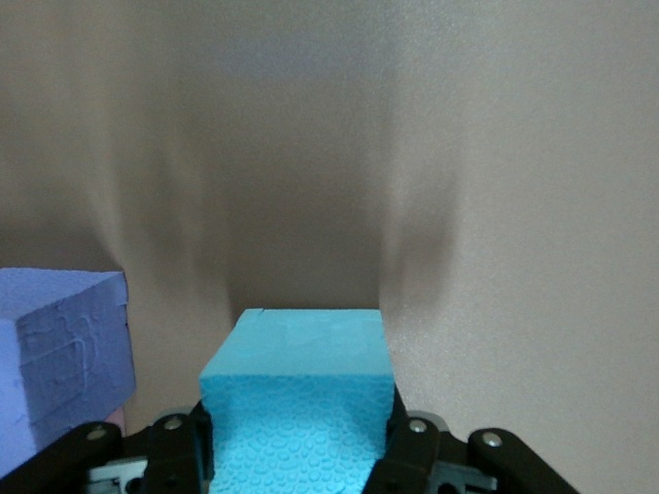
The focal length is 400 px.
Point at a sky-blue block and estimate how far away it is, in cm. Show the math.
Location: (296, 385)
Endpoints: (203, 401), (391, 401)
Size in the image = 391 - 203 = 188 px
Actual size ≈ 5.6 cm
Depth = focal length * actual size / size in the image = 400 * 5.6 / 188 = 11.9 cm
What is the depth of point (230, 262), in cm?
17.8
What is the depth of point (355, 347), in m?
0.134
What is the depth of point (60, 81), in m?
0.166
